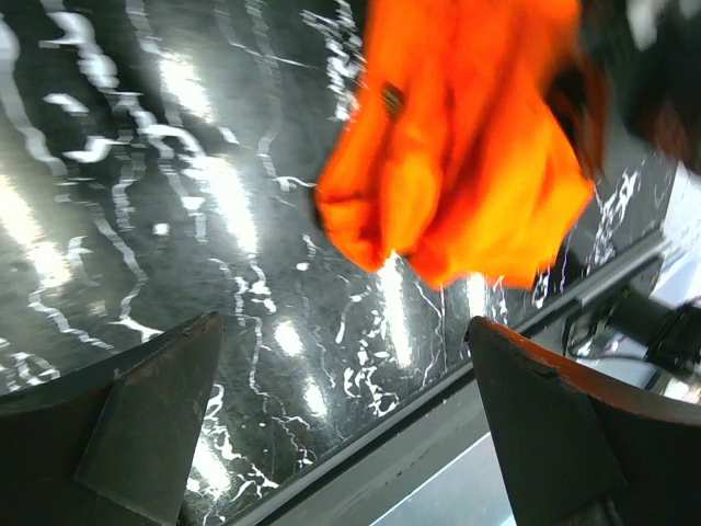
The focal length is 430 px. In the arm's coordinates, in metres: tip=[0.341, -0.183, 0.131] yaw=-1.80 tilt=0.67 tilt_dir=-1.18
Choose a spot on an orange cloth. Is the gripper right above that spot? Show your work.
Orange cloth: pixel (463, 181)
Where the gripper would land: (233, 214)
Offset right in the picture ~ 0.135 m
Offset up in the picture ~ 0.009 m
Picture right, in the arm's axes = (cos(yaw), sin(yaw)) = (cos(-1.80), sin(-1.80)) = (-0.227, -0.974)
Picture up, in the arm's axes = (-sin(yaw), cos(yaw)) = (0.974, -0.227)
Move = offset right * picture right + offset up * picture up = 0.135 * (-0.227, -0.974) + 0.009 * (0.974, -0.227) = (-0.022, -0.134) m
New position = tip + move = (0.341, -0.183) + (-0.022, -0.134) = (0.319, -0.317) m
Length of the move = sqrt((-0.022)**2 + (-0.134)**2) = 0.136 m
Lined up (within 0.02 m)? 0.136 >= 0.02, so no
